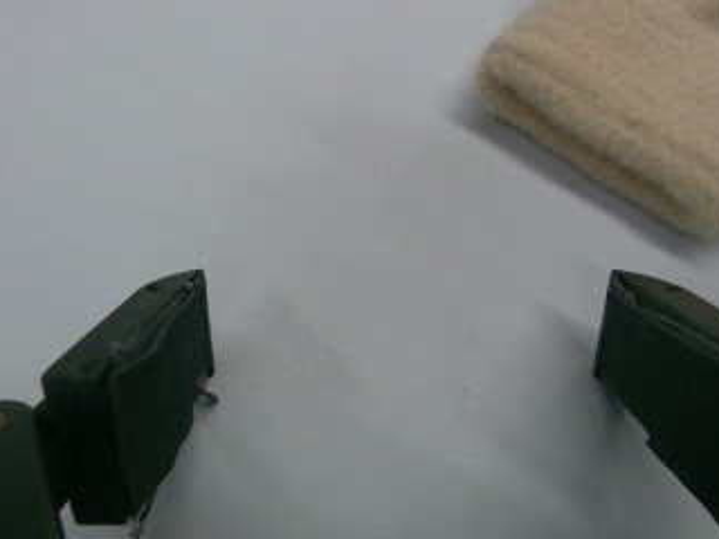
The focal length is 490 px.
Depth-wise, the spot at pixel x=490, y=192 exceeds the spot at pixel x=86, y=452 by 2.6 inches.
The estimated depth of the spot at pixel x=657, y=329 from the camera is 2.9 inches.
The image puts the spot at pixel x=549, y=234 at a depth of 4.7 inches.
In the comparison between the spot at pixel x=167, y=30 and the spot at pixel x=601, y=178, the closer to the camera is the spot at pixel x=601, y=178.
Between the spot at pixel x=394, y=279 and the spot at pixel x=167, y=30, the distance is 4.5 inches.
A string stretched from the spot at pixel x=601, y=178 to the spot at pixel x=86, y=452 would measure 4.7 inches.
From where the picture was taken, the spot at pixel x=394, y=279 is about 4.5 inches away.
